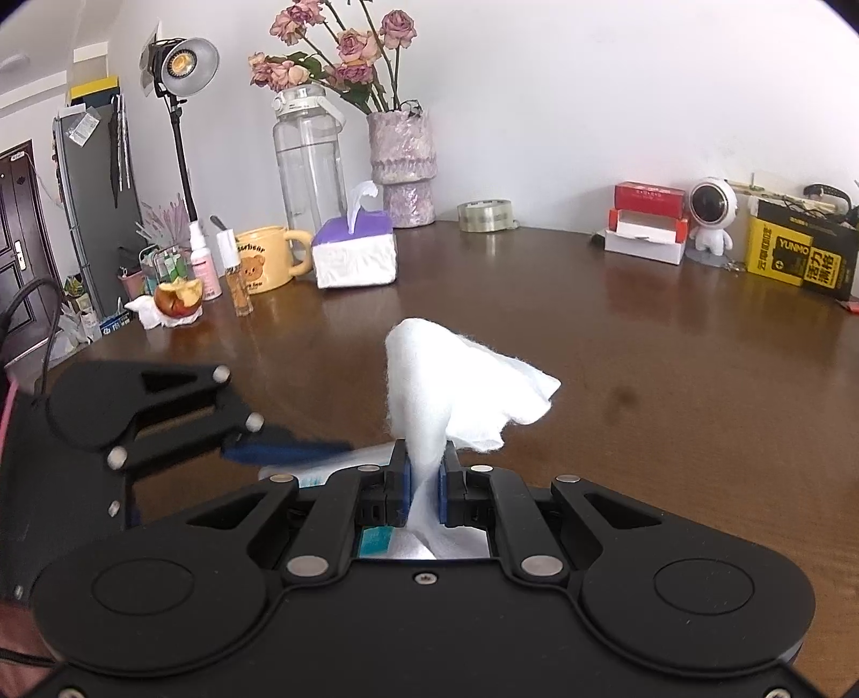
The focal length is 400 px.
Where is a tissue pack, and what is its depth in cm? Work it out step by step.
Pixel: (355, 258)
Edges: (312, 249), (395, 243)
Size in pixels = sqrt((395 - 312)**2 + (249 - 243)**2) = 83 px
Physical size ~ 10.3 cm
Distance = focal length * physical size / size in pixels = 400 * 10.3 / 83 = 49.6 cm
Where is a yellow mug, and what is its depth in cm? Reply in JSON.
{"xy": [266, 258], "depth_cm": 52.7}
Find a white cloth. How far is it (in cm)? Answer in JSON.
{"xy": [457, 387], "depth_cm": 14.0}
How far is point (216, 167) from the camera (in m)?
1.275
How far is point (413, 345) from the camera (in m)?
0.144
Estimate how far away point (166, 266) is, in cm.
155.5
